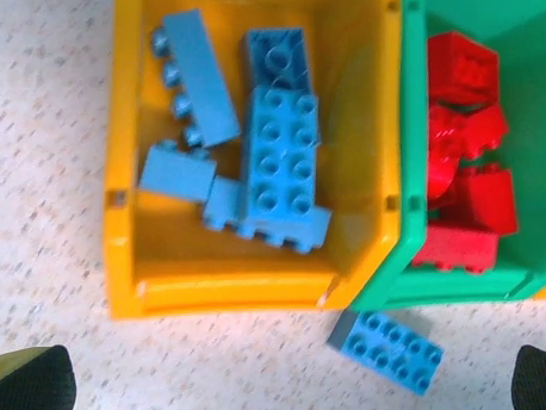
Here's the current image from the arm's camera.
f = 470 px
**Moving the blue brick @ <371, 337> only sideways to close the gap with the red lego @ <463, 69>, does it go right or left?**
Right

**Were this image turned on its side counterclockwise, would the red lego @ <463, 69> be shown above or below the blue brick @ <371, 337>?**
Above

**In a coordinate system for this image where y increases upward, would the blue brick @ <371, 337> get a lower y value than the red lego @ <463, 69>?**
Yes

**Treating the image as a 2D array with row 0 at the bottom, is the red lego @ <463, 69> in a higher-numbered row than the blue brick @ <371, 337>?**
Yes

